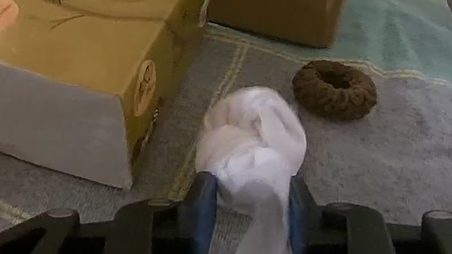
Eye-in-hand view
The physical width of the brown scrunchie comes out to 0.04 m.
Between the brown scrunchie and the cardboard box located at column 58, row 73, the one closer to the camera is the cardboard box.
The camera sees the white cloth at a depth of 0.14 m.
